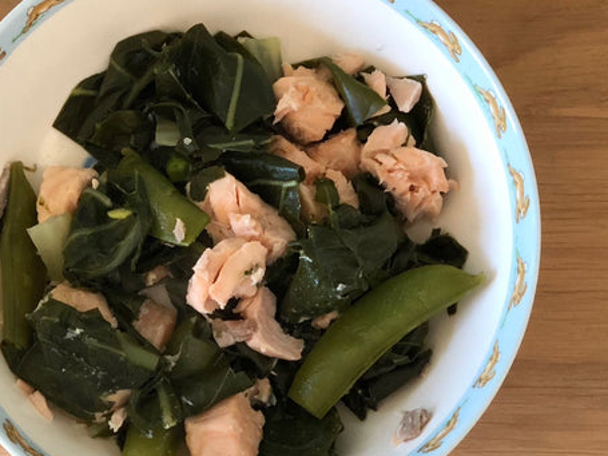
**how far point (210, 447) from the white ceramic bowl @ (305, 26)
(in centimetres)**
11.7 cm.

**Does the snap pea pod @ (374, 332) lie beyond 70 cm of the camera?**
No.

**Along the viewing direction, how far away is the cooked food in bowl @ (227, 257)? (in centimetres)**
46.0 cm.

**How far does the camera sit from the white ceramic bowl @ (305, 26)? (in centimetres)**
49.3 cm.

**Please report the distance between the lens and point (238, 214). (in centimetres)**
46.8 cm.

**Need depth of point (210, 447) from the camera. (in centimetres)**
45.6 cm.

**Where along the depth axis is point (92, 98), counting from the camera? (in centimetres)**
49.5 cm.

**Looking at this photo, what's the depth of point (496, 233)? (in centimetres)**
46.7 cm.

